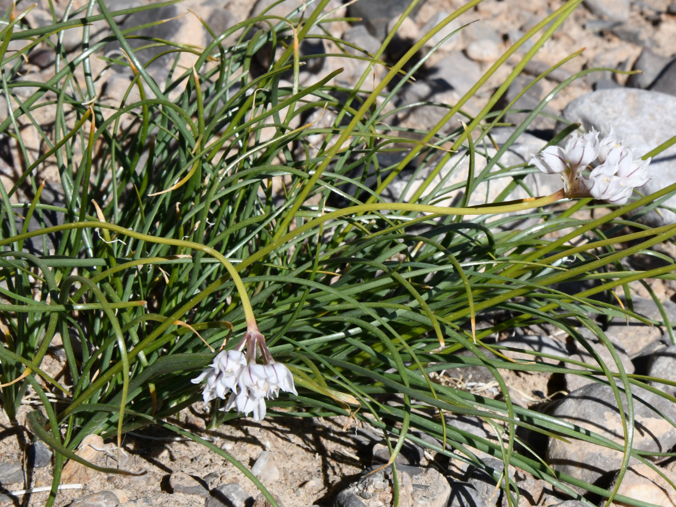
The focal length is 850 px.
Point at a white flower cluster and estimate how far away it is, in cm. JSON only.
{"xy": [603, 171], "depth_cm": 20.8}
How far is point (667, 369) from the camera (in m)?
0.324
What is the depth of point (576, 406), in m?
0.301
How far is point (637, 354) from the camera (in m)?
0.347
